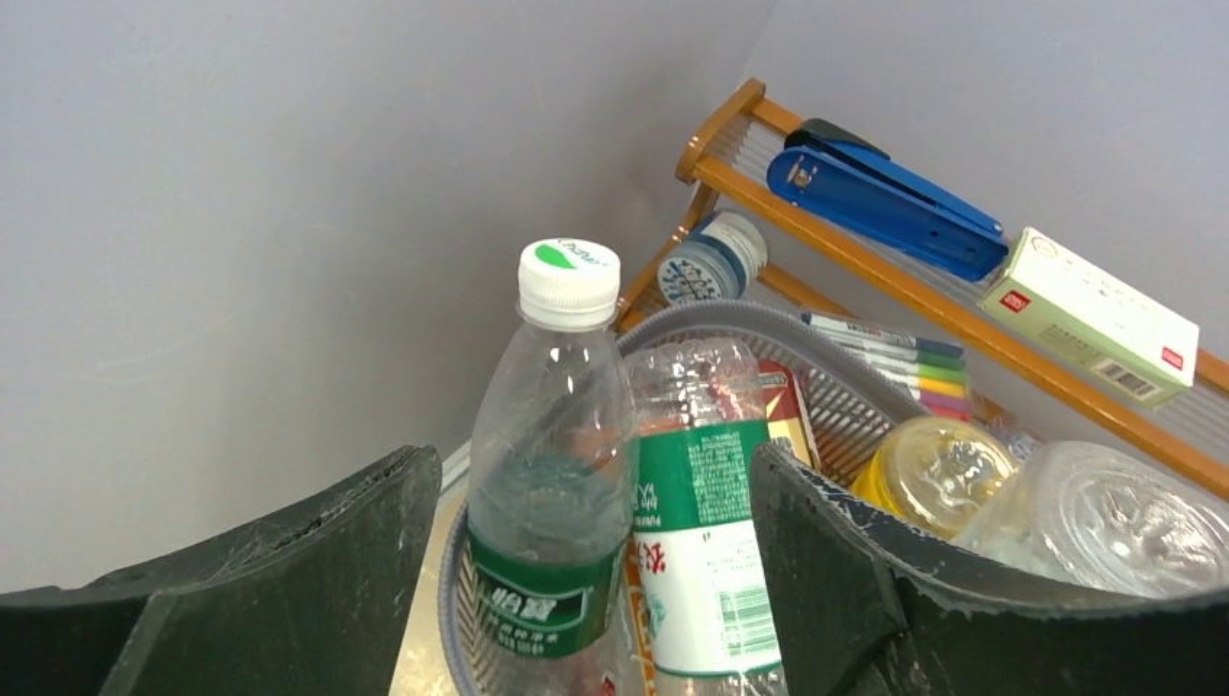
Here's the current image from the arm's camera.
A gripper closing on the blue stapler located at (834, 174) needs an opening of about 4.9 cm.
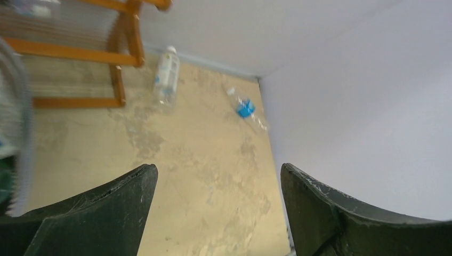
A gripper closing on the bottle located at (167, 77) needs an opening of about 6.1 cm.
